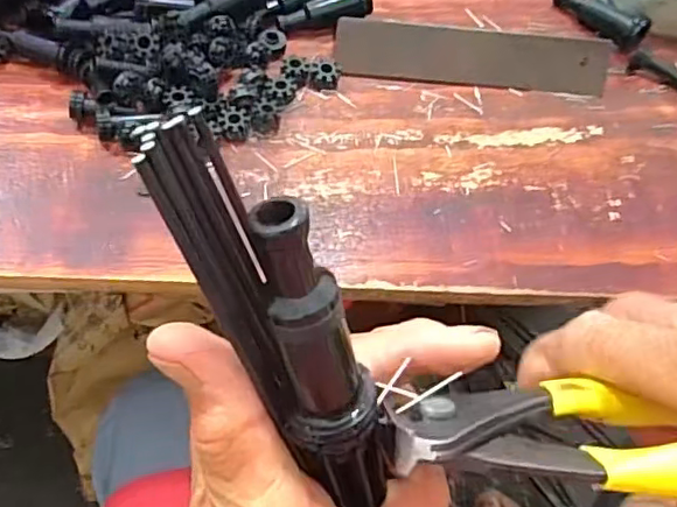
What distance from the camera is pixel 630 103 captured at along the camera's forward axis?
1.459ft

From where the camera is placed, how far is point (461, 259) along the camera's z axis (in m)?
0.374

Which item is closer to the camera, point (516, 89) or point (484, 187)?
point (484, 187)

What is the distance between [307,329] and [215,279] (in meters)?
0.024

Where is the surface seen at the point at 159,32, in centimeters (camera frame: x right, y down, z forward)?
(-11.2, -13.9, 39.5)

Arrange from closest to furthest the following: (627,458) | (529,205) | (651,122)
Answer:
1. (627,458)
2. (529,205)
3. (651,122)

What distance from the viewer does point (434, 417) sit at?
7.36 inches

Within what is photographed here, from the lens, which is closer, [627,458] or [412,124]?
[627,458]

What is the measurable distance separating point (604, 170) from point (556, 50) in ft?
0.286

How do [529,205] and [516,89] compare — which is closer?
[529,205]

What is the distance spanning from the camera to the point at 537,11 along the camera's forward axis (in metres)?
0.485

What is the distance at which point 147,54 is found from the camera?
1.285 ft

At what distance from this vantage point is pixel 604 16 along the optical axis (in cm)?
45.7

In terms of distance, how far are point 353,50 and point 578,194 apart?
0.536ft

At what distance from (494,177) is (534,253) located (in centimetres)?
5.2

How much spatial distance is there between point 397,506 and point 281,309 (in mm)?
81

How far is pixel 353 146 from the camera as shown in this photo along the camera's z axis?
402 mm

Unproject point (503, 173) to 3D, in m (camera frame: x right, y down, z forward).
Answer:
(0.097, -0.050, 0.406)

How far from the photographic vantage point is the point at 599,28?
468 millimetres

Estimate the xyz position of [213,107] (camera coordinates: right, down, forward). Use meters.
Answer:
(-0.076, -0.088, 0.389)

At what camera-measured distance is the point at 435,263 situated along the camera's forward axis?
370 millimetres

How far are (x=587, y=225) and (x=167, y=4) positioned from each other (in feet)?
0.938

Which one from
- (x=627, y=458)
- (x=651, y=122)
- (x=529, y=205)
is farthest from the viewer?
(x=651, y=122)
